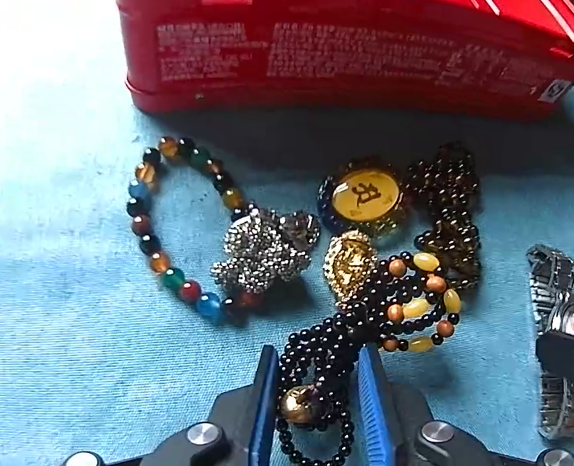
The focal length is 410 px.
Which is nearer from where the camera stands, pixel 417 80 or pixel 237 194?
pixel 237 194

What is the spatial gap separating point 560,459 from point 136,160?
0.173m

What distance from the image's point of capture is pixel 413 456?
7.1cm

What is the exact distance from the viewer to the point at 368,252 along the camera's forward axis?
5.93 inches

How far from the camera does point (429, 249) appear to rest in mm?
153

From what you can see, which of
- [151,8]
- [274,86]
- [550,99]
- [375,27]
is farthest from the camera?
[550,99]

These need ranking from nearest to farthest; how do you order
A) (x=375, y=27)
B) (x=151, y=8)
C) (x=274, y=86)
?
(x=151, y=8), (x=375, y=27), (x=274, y=86)

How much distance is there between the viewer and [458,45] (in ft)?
0.514

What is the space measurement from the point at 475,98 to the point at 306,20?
0.106m

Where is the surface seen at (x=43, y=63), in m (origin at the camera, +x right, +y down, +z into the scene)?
(-0.134, -0.094, 0.179)

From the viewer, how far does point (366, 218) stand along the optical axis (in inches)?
6.15

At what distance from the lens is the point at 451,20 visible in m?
0.144

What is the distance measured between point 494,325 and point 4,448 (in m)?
0.199

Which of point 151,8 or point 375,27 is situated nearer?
point 151,8

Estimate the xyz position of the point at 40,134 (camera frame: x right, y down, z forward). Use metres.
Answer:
(-0.115, -0.047, 0.160)

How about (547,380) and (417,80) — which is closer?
(547,380)

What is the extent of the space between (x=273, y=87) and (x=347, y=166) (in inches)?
1.88

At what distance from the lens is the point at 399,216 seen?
15.9 cm

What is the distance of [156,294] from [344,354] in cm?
6.9

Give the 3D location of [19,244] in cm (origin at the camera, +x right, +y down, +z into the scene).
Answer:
(-10.8, 0.3, 13.7)

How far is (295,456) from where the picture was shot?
0.115m

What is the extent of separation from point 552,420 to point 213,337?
0.140 meters

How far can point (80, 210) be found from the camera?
0.484ft
